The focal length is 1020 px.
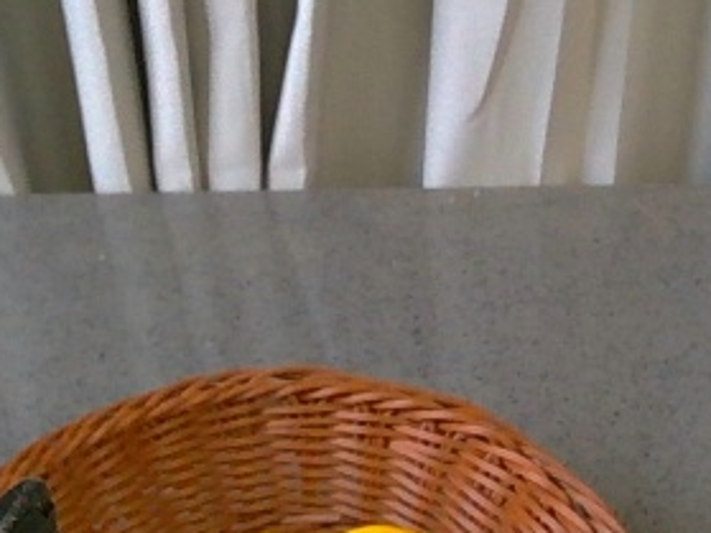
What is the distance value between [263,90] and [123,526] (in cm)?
32.6

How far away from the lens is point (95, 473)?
0.362 metres

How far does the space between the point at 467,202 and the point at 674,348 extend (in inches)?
6.96

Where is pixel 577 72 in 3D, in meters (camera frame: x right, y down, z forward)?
(0.129, -0.113, 0.589)

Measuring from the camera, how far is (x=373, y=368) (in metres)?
0.492

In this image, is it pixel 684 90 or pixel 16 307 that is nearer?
pixel 16 307

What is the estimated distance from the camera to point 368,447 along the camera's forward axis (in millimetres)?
376

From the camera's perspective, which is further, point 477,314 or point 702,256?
point 702,256

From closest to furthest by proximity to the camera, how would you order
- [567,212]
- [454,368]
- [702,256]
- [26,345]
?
[454,368]
[26,345]
[702,256]
[567,212]

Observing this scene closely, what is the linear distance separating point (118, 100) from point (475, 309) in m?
0.259

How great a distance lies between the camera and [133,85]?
627 mm

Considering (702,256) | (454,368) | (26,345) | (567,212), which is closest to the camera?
(454,368)

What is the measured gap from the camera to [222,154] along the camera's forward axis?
0.637m

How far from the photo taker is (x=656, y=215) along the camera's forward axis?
60.3cm

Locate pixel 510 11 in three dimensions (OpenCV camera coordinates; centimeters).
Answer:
(8.6, -14.0, 55.8)

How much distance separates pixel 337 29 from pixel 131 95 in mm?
135

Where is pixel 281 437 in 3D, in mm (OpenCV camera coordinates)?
(-27, 64, 381)

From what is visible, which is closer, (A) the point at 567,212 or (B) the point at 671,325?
(B) the point at 671,325

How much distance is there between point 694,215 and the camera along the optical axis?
601mm

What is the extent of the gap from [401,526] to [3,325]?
0.878 ft

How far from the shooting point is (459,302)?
534 mm

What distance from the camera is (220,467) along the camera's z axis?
1.248ft

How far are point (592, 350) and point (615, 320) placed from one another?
0.029 meters
